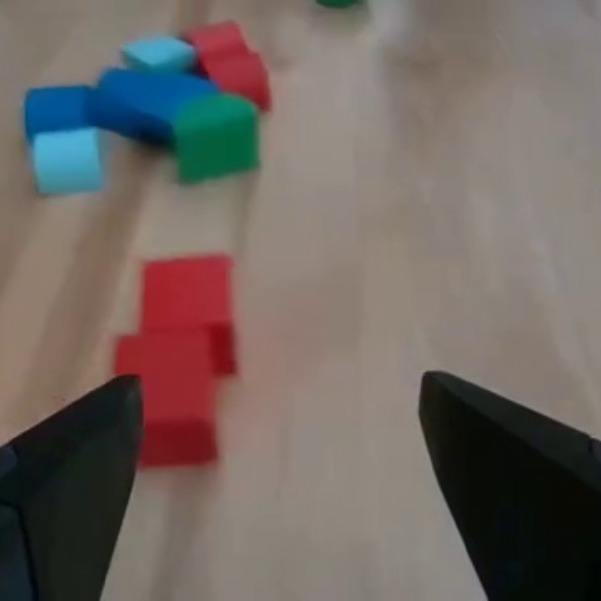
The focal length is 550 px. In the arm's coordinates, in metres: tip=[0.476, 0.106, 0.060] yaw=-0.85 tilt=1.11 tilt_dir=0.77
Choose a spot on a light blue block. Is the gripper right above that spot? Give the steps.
Light blue block: at (67, 157)
Where the gripper would land: (290, 510)
Offset right in the image ≈ -0.088 m
Offset up in the image ≈ 0.153 m
Image right, in the arm's axes = (cos(yaw), sin(yaw)) = (cos(-0.85), sin(-0.85)) = (0.660, -0.751)
Image up, in the arm's axes = (-sin(yaw), cos(yaw)) = (0.751, 0.660)
Move = offset right * image right + offset up * image up = -0.088 * (0.660, -0.751) + 0.153 * (0.751, 0.660) = (0.057, 0.167) m
Target = tip + move = (0.476, 0.106) + (0.057, 0.167) = (0.533, 0.273) m
Length of the move = sqrt(0.057^2 + 0.167^2) = 0.176 m
Lined up (within 0.02 m)? 0.176 >= 0.02, so no
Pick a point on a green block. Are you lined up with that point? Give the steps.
Green block: at (216, 122)
Where the gripper would land: (290, 510)
Offset right in the image ≈ -0.018 m
Offset up in the image ≈ 0.152 m
Image right, in the arm's axes = (cos(yaw), sin(yaw)) = (cos(-0.85), sin(-0.85)) = (0.660, -0.751)
Image up, in the arm's axes = (-sin(yaw), cos(yaw)) = (0.751, 0.660)
Move = offset right * image right + offset up * image up = -0.018 * (0.660, -0.751) + 0.152 * (0.751, 0.660) = (0.102, 0.114) m
Target = tip + move = (0.476, 0.106) + (0.102, 0.114) = (0.578, 0.220) m
Length of the move = sqrt(0.102^2 + 0.114^2) = 0.153 m
Lined up (within 0.02 m)? 0.153 >= 0.02, so no
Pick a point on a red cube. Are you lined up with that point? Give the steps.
Red cube: at (186, 282)
Where the gripper would land: (290, 510)
Offset right in the image ≈ -0.027 m
Offset up in the image ≈ 0.060 m
Image right, in the arm's axes = (cos(yaw), sin(yaw)) = (cos(-0.85), sin(-0.85)) = (0.660, -0.751)
Image up, in the arm's axes = (-sin(yaw), cos(yaw)) = (0.751, 0.660)
Move = offset right * image right + offset up * image up = -0.027 * (0.660, -0.751) + 0.060 * (0.751, 0.660) = (0.027, 0.060) m
Target = tip + move = (0.476, 0.106) + (0.027, 0.060) = (0.503, 0.166) m
Length of the move = sqrt(0.027^2 + 0.060^2) = 0.066 m
Lined up (within 0.02 m)? 0.066 >= 0.02, so no
